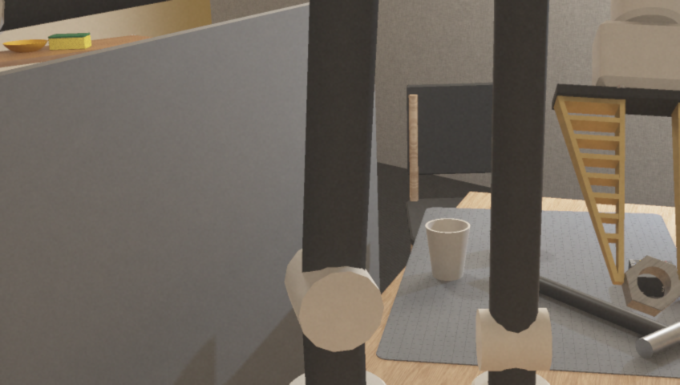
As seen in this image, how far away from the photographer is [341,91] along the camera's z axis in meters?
0.886

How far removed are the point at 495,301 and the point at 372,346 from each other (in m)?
0.274

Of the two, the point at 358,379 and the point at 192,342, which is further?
the point at 192,342

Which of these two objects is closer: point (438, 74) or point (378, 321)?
point (378, 321)

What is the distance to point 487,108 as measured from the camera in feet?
9.492

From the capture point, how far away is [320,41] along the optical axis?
88.1 cm

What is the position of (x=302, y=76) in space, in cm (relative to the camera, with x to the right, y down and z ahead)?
(-6.5, -20.1, 153.9)

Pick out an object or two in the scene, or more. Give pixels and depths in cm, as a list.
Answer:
- cup [447,247]: 137.7 cm

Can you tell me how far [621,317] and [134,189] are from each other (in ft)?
2.201

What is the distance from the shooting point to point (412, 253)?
1.524m

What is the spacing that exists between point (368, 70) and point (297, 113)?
647mm

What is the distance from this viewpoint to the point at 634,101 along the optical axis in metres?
0.490

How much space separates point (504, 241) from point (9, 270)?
513mm

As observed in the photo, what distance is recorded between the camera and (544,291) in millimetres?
1318

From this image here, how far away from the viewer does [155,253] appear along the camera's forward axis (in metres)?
1.150

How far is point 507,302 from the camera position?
95.6 cm

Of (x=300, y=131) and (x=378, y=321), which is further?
(x=300, y=131)

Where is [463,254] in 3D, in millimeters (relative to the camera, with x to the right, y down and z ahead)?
(195, 98, 1395)
